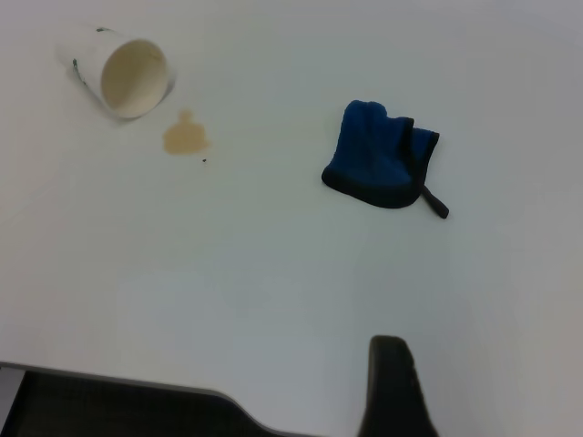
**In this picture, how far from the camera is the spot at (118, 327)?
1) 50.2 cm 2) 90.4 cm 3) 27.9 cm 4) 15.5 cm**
1

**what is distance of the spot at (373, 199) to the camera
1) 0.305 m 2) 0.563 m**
2

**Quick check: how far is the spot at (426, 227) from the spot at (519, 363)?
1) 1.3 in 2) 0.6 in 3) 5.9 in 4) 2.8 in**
3

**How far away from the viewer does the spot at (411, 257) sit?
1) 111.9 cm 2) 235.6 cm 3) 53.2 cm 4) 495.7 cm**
3

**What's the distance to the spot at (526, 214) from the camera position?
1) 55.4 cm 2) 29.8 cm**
1

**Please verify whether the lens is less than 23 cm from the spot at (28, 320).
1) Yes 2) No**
2

